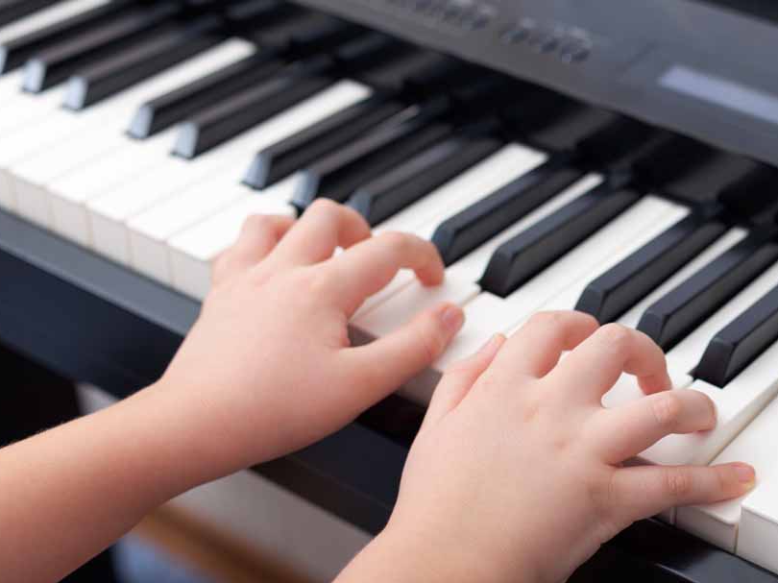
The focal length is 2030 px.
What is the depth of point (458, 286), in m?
0.789
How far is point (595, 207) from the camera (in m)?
0.828
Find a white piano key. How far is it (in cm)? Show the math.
Position in the image: (204, 166)
Edges: (90, 230), (362, 85)
Size in pixels = √((362 - 90)² + (230 - 85)²) = 308 px
Actual size ≈ 13.0 cm
Distance from the camera = focal length · actual size / size in pixels = 2030 · 13.0 / 308 = 85.7 cm
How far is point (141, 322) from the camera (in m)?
0.805
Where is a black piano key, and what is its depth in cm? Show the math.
Position in the image: (373, 154)
Edges: (292, 200), (448, 109)
Size in pixels = √((448 - 292)² + (200 - 109)²) = 181 px
Actual size ≈ 7.7 cm
Distance from the camera = focal length · actual size / size in pixels = 2030 · 7.7 / 181 = 86.4 cm
